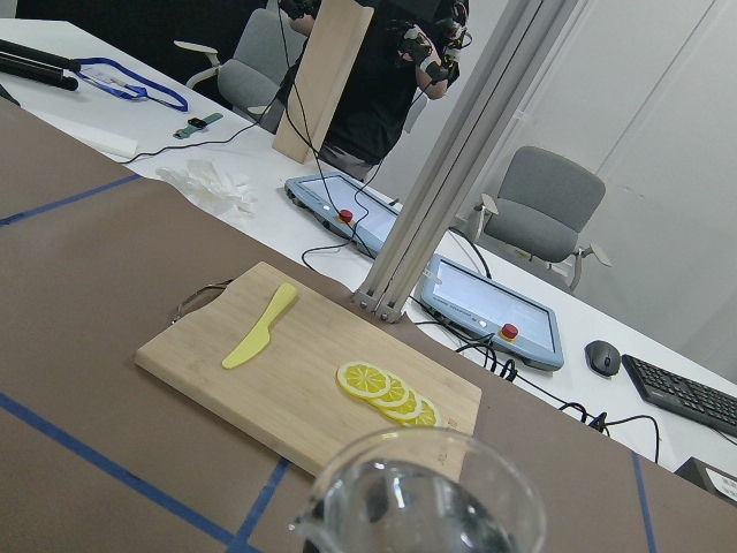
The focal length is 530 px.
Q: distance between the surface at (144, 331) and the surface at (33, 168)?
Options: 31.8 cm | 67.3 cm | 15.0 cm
31.8 cm
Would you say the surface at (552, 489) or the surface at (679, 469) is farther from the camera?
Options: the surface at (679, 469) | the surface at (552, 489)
the surface at (679, 469)
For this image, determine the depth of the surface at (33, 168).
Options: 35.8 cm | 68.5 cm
68.5 cm
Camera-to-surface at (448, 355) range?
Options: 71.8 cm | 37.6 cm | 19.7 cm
71.8 cm
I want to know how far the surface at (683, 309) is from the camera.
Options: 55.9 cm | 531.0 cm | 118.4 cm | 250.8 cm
250.8 cm
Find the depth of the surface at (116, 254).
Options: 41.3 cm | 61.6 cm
61.6 cm
